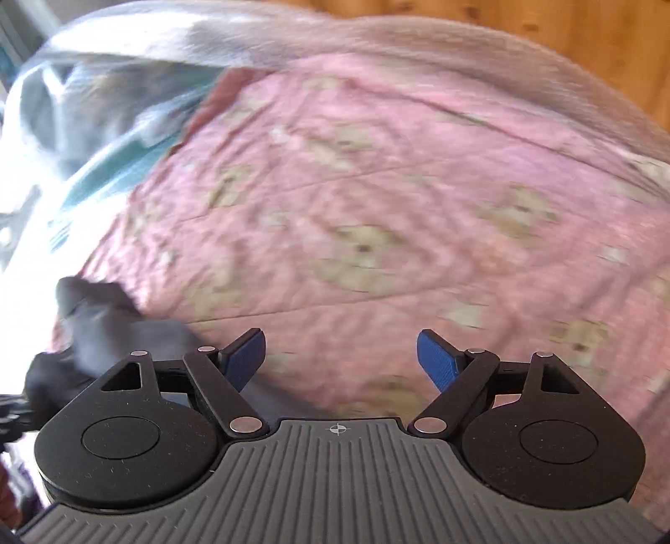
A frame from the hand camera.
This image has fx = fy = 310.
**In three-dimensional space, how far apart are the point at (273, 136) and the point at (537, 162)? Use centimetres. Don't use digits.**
twenty-seven centimetres

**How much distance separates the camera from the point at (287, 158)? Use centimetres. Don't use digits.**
thirty centimetres

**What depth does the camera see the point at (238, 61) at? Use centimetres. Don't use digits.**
twenty-six centimetres

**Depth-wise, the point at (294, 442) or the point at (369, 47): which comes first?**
the point at (294, 442)

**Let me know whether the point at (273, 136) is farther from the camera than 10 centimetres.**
yes

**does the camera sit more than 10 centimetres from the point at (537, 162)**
yes

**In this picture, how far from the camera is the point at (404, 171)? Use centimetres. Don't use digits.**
twenty-five centimetres

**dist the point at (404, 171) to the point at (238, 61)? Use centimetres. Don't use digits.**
twenty centimetres

